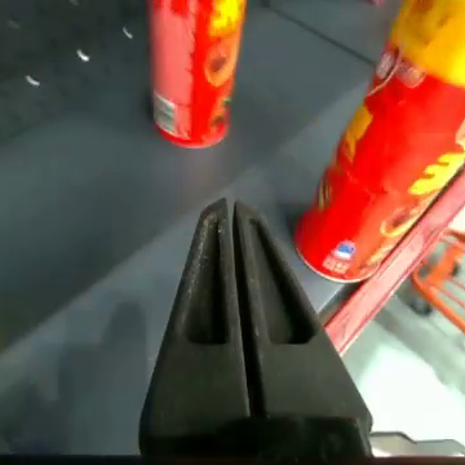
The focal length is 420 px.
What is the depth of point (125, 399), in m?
0.250
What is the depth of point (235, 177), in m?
0.350
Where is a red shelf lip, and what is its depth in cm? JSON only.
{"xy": [363, 305], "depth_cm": 30.4}
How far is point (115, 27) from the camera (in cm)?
38.9
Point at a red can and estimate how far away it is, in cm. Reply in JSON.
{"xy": [193, 25], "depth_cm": 26.4}
